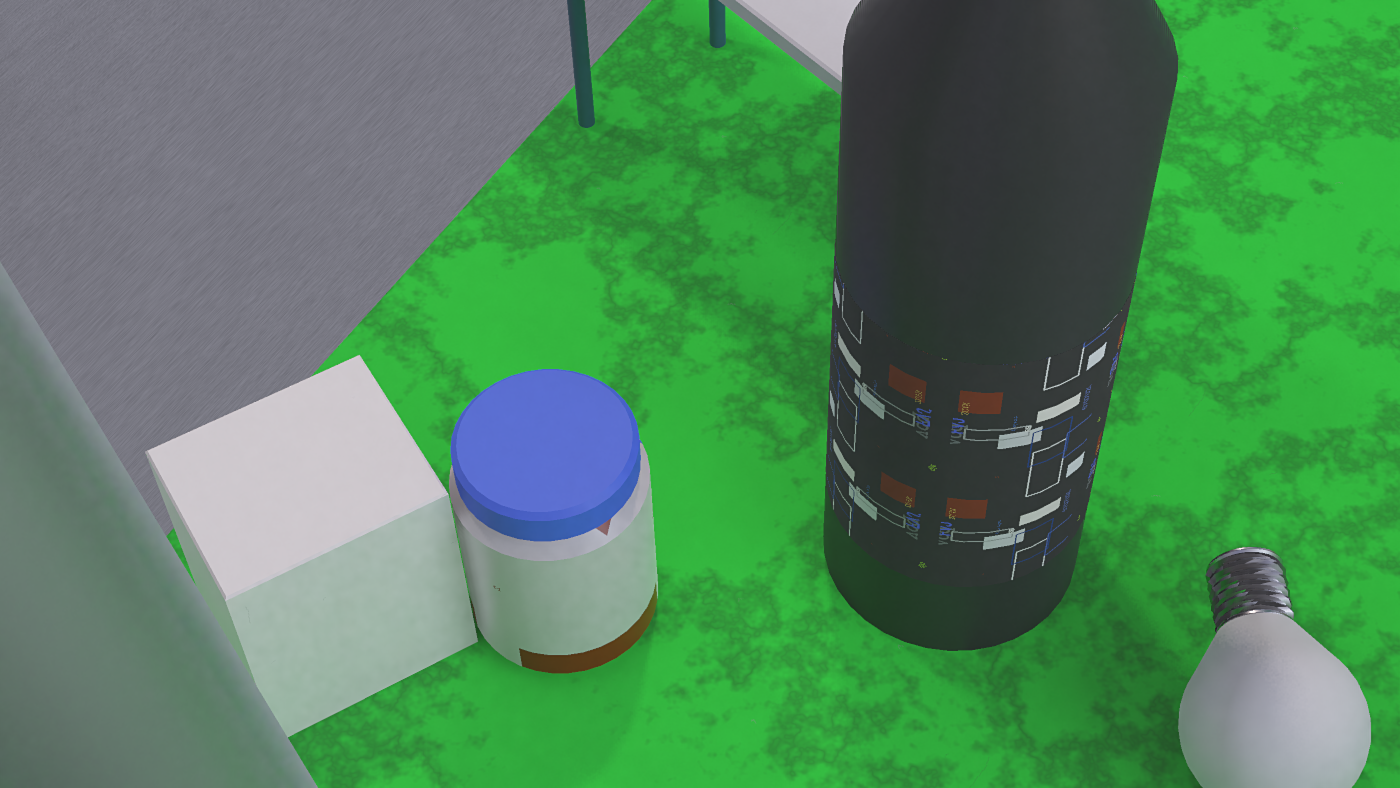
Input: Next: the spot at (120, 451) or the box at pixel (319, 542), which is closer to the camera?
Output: The box at pixel (319, 542)
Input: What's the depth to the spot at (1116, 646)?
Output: 28.6 inches
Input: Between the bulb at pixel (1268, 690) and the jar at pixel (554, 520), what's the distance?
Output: 8.7 inches
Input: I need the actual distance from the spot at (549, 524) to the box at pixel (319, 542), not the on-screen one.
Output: 2.7 inches
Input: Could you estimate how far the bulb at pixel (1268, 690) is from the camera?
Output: 25.6 inches
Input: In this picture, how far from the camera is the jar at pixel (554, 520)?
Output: 25.6 inches
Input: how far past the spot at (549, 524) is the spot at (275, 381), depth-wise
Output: 43.1 inches
